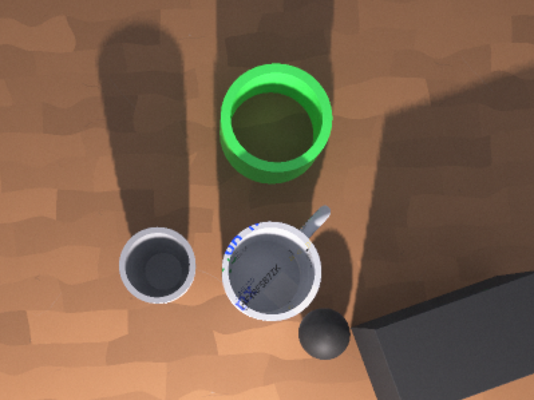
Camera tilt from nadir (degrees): 11
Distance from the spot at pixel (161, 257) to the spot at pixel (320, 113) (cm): 18.2
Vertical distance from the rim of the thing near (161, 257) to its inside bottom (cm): 6.9
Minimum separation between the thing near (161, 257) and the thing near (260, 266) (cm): 2.0
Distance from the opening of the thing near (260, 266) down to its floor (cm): 6.5
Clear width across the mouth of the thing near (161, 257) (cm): 4.9
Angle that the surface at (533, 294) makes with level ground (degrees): 0
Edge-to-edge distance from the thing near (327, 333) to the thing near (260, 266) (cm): 1.1
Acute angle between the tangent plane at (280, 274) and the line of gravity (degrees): 90
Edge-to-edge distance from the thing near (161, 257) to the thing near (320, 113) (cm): 8.2
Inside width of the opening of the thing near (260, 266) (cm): 6.6
